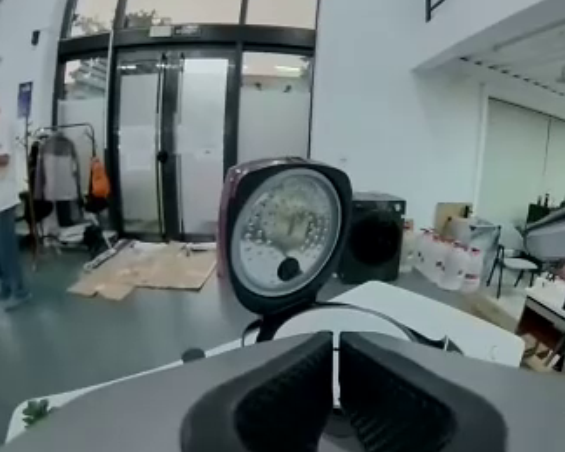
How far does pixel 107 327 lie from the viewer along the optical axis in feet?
5.864

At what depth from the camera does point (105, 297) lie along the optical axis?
6.967ft

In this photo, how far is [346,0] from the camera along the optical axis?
7.807 feet

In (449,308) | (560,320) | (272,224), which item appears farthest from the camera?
(560,320)

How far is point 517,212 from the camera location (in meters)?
3.106

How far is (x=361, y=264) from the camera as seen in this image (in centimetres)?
242.4

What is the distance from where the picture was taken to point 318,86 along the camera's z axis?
8.854 ft

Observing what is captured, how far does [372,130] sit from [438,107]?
95.7 cm

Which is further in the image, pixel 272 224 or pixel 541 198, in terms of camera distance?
pixel 541 198

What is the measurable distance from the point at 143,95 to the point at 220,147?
1174 millimetres

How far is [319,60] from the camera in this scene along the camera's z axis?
102.90 inches

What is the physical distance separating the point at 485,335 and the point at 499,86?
150.53 inches

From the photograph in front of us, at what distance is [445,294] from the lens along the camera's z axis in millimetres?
2303

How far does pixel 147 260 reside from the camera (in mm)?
2826

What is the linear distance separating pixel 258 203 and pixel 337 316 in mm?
265

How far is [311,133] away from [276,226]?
2.652 metres

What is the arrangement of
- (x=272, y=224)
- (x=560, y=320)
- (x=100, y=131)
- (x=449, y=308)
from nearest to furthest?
(x=272, y=224) < (x=449, y=308) < (x=560, y=320) < (x=100, y=131)

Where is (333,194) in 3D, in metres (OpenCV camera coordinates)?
(0.095, -0.058, 0.478)

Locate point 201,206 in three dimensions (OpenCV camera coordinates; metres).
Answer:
(-1.012, -0.230, 3.290)

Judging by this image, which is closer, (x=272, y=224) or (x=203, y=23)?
(x=272, y=224)

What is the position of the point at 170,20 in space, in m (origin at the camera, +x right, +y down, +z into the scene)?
(-1.497, -2.465, 2.662)

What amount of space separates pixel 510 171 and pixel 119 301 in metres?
5.005

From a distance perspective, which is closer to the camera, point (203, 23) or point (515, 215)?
point (203, 23)
